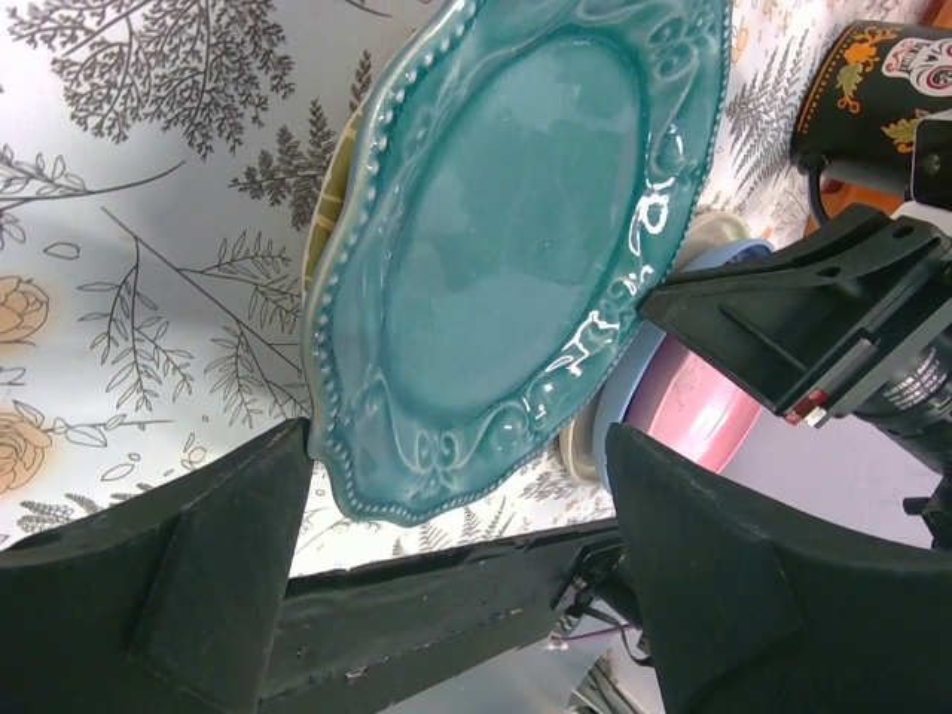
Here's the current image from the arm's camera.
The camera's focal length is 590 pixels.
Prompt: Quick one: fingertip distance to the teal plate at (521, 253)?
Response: About 8.5 cm straight-line.

